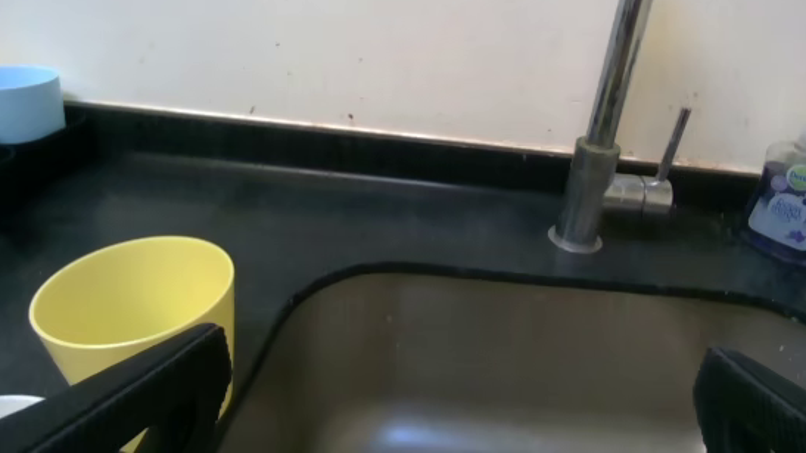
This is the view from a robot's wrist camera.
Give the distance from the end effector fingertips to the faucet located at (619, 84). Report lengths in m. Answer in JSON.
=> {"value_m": 0.326}
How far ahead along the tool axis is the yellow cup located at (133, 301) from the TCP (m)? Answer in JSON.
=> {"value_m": 0.114}
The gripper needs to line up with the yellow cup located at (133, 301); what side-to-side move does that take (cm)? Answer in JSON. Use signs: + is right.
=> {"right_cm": -17.2}
